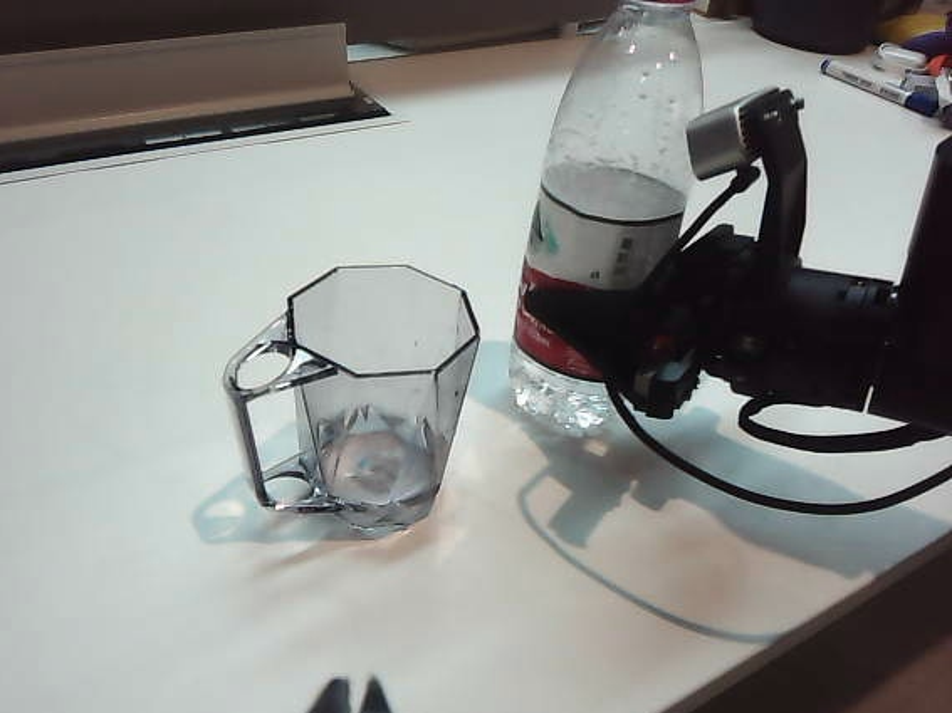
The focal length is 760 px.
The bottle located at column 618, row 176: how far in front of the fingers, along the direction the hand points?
10.1 inches.
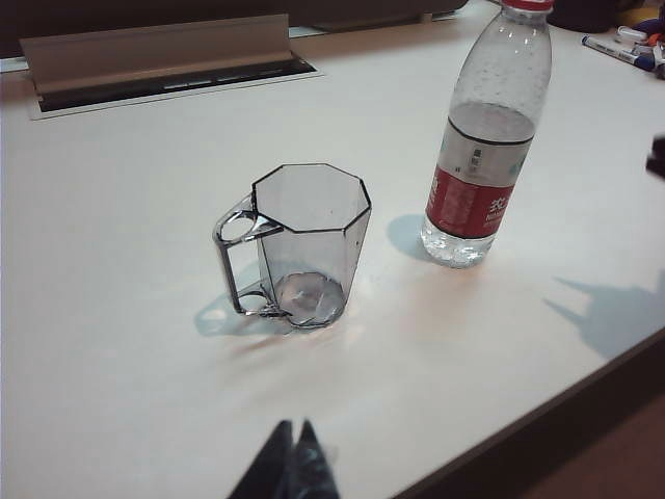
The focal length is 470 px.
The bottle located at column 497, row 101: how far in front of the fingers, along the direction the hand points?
10.4 inches.
